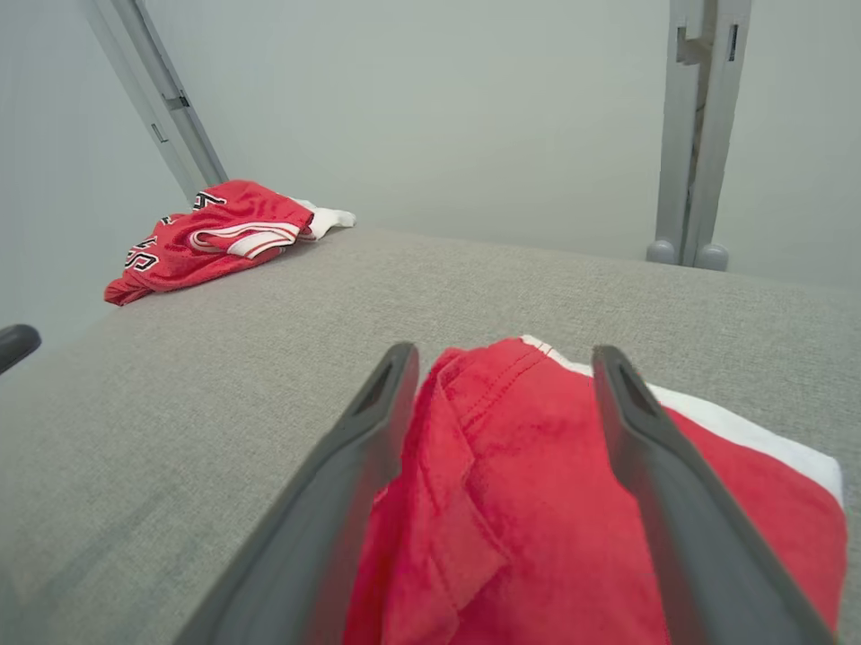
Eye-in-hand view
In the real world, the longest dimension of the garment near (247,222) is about 0.199 m.
